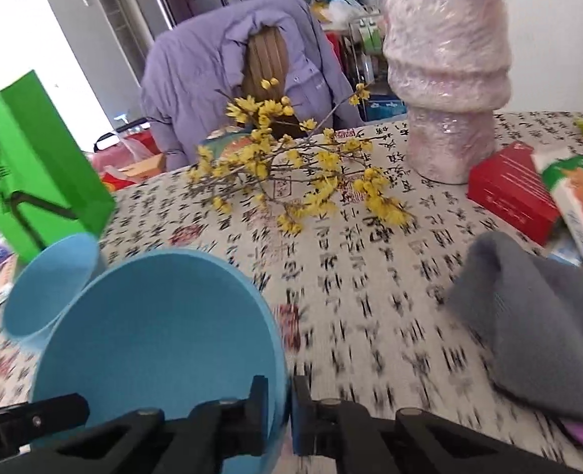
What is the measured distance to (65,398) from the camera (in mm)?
145

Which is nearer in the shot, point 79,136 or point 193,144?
point 193,144

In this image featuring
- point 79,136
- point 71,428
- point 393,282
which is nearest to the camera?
point 71,428

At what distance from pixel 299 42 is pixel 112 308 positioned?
0.87 m

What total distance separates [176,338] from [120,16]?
3.79 metres

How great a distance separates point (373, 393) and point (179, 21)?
4743 millimetres

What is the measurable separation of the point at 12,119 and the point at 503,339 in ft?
1.77

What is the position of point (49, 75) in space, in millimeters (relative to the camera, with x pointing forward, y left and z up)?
(2099, 1702, 1257)

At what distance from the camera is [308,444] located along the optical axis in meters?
0.09

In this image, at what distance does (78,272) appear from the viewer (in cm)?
39.2

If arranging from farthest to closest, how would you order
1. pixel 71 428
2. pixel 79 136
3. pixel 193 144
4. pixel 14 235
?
1. pixel 79 136
2. pixel 193 144
3. pixel 14 235
4. pixel 71 428

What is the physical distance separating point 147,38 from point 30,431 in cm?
412.5

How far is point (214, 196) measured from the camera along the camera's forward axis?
47.7 centimetres

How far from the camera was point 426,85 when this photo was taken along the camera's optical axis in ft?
1.04

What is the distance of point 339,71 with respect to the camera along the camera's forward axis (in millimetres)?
973

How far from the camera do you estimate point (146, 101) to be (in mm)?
998

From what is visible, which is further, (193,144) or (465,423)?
(193,144)

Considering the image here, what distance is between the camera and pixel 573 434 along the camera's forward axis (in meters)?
0.16

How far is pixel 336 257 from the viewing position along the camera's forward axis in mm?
347

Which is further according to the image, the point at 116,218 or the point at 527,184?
the point at 116,218

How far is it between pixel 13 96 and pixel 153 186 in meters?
0.27

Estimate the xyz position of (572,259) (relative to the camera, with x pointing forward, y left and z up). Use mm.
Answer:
(272, -259, -8)

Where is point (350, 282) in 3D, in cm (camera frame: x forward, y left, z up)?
(32.1, -5.1, -3.9)
